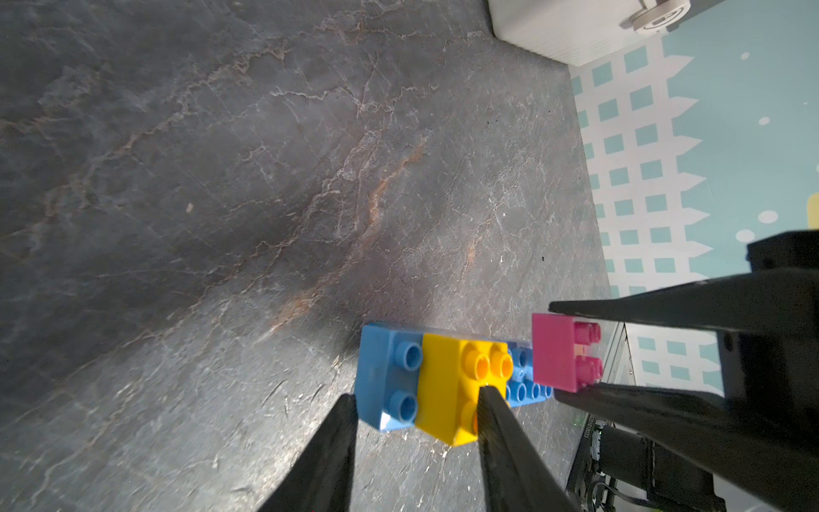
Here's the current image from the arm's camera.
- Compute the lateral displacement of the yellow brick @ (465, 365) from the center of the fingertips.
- Right: 1.8 cm.
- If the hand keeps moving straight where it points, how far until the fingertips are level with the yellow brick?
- 0.9 cm.
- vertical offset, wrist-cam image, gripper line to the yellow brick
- Up: 0.9 cm.
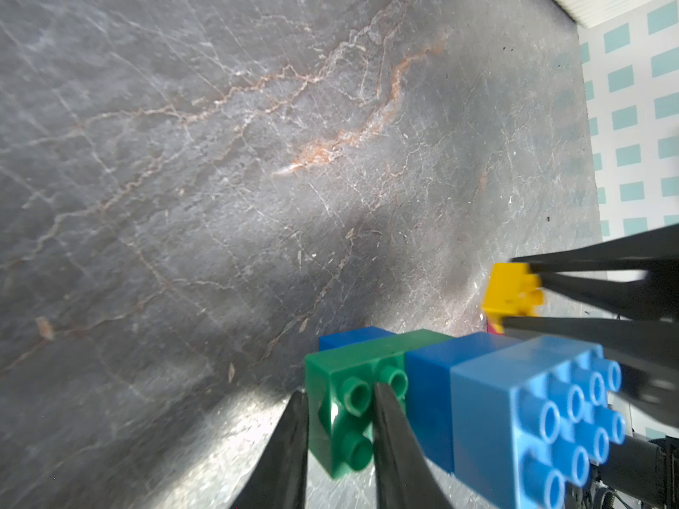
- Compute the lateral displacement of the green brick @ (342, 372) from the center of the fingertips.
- Right: 0.2 cm.
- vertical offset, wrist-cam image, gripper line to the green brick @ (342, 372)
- Up: 1.4 cm.
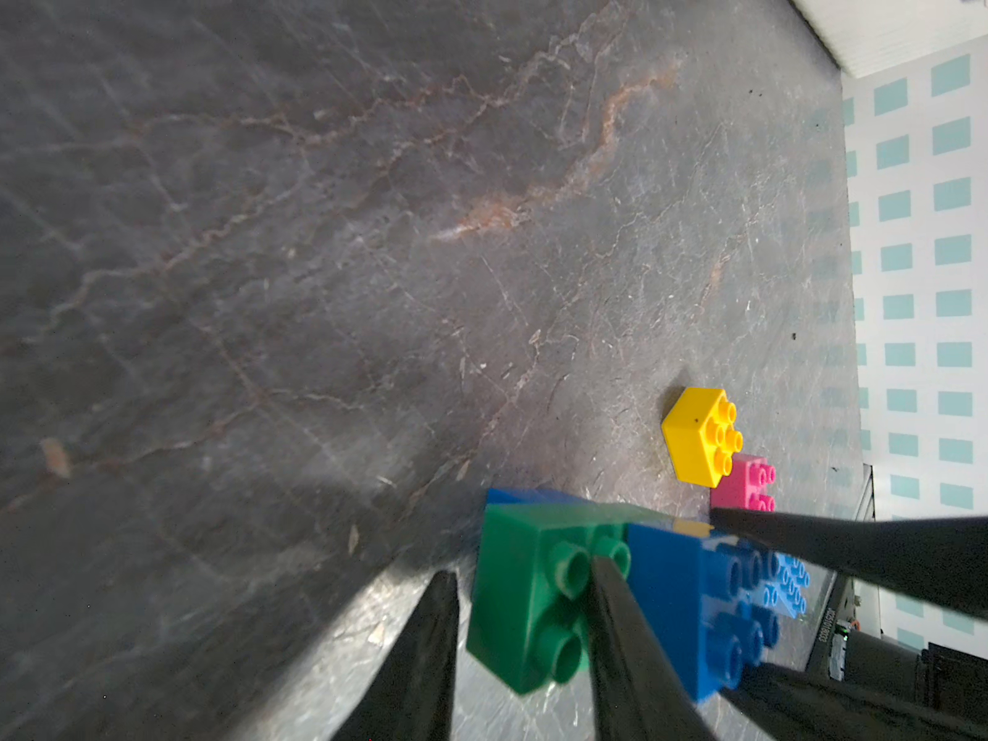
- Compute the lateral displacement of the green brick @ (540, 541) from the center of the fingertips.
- Right: 0.5 cm.
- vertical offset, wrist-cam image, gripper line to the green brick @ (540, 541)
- Up: 1.6 cm.
